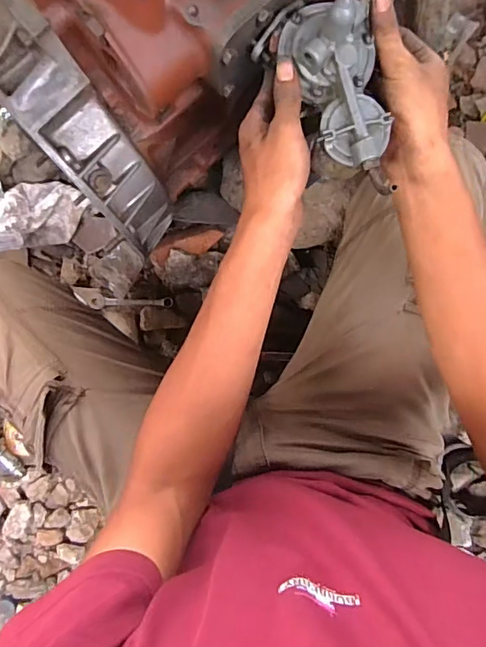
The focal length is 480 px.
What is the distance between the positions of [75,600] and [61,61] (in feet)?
1.336

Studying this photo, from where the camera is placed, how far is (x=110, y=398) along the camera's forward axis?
0.518 metres

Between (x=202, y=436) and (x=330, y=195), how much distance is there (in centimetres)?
36.9

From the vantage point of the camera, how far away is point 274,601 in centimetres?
25.9

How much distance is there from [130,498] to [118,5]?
366 millimetres

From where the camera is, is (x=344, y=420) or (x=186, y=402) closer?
(x=186, y=402)

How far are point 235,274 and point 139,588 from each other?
22.7 cm

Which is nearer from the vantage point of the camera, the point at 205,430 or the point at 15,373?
the point at 205,430

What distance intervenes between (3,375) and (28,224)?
34.6 cm

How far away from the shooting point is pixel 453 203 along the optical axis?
0.381 metres

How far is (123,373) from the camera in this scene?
0.541 metres

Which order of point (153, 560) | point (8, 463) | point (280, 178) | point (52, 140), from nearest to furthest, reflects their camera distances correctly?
point (153, 560) < point (280, 178) < point (52, 140) < point (8, 463)

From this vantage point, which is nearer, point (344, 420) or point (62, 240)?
point (344, 420)

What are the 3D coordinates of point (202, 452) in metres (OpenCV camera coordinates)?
(-0.032, 0.104, 0.381)

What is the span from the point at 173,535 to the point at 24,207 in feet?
2.051

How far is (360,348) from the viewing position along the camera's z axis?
512mm

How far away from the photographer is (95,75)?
1.483 ft

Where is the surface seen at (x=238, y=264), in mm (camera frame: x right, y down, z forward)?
(-3, -47, 376)

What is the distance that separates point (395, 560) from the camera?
11.22 inches

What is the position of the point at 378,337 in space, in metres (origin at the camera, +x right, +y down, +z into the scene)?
(0.143, 0.014, 0.503)

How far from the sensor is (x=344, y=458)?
0.476m

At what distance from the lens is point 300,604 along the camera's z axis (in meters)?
0.251

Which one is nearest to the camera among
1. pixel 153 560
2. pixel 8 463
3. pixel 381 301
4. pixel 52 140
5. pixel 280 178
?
pixel 153 560
